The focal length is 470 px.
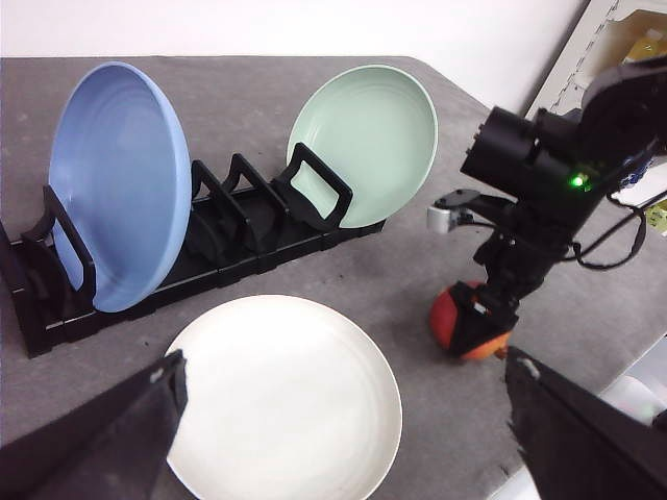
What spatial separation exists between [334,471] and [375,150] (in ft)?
1.218

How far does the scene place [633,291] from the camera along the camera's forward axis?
2.285ft

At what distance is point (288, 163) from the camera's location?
0.614m

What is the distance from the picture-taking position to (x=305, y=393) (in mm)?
420

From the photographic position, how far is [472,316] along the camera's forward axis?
17.90 inches

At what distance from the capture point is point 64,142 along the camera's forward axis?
44.2 cm

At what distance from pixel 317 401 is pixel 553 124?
11.74 inches

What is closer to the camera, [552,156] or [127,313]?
[552,156]

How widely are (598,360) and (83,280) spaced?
55.4cm

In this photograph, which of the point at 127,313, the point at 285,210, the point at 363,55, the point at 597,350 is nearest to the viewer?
the point at 127,313

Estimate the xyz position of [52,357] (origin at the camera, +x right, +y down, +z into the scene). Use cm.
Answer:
(-23.7, 8.8, 38.3)

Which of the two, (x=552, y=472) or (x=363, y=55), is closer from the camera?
(x=552, y=472)

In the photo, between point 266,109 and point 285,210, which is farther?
point 266,109

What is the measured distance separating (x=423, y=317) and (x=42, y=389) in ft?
1.197

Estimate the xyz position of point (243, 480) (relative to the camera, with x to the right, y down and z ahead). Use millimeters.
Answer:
(-76, 171, 350)

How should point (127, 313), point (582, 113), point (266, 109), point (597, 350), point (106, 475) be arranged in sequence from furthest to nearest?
point (266, 109) → point (597, 350) → point (127, 313) → point (582, 113) → point (106, 475)

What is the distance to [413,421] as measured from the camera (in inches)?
17.21

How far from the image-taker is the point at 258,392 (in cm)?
40.8

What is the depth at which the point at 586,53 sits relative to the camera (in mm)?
1482

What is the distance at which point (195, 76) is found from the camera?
0.781 metres

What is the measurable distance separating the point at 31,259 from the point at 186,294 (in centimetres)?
13.4

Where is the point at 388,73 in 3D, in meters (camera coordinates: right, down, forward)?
(0.049, -0.210, 0.568)

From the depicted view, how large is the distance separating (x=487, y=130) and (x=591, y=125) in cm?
7.2
